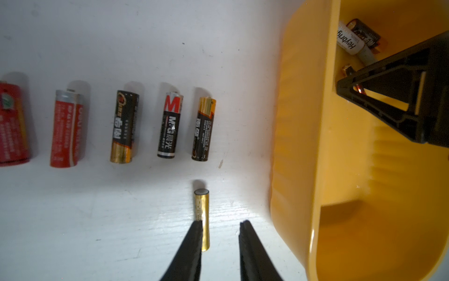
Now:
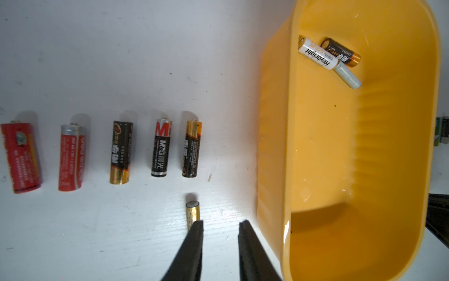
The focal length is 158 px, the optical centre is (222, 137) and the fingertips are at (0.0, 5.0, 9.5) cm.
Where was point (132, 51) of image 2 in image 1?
[141, 13]
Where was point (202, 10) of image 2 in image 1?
out of view
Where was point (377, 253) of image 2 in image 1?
[400, 254]
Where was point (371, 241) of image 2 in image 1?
[392, 241]
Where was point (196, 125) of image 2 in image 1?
[210, 102]
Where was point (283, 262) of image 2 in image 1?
[309, 259]
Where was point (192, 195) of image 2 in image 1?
[201, 182]
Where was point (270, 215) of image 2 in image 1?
[289, 207]
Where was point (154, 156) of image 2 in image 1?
[161, 134]
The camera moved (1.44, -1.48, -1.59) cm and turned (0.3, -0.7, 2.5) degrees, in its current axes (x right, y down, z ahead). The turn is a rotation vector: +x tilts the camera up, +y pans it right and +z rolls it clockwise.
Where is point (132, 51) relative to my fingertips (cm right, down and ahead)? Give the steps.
Same point in image 1: (141, 13)
Lens distortion: small
Corrected for the turn = (141, 13) rotated by (-0.3, 0.7, -2.5) degrees = (138, 19)
Shift in y = 19 - 51 = -32 px
Pixels from centre = 19 - 137 = -118 px
Depth = (focal length × move down - pixels from centre × move ahead) / shift = (158 × (-1.48) - (-118) × (-1.59)) / (-32) = (-233.84 - 187.62) / (-32) = -421.46 / (-32) = 13.2 cm
Right of the camera ≈ -7.6 cm
Down from the camera ≈ -6.8 cm
From the fingertips = (right, down, depth) - fingertips = (-7.6, -6.8, 13.2) - (0.0, 5.0, 9.5) = (-7.6, -11.8, 3.7) cm
Between the fingers? no
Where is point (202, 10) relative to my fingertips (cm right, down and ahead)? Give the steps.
Same point in image 1: out of view, so can't triangulate
Depth ≈ 15.0 cm
Right of the camera ≈ -1.9 cm
Down from the camera ≈ -11.3 cm
From the fingertips = (right, down, depth) - fingertips = (-1.9, -11.3, 15.0) - (0.0, 5.0, 9.5) = (-1.9, -16.3, 5.5) cm
Between the fingers? no
